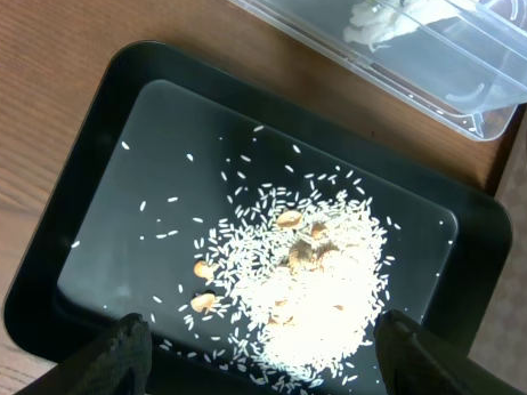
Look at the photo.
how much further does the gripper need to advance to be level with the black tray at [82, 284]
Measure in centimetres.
12.0 cm

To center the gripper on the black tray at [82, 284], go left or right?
left

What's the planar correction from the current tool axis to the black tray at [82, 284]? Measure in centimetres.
left 11.4 cm, then down 8.2 cm

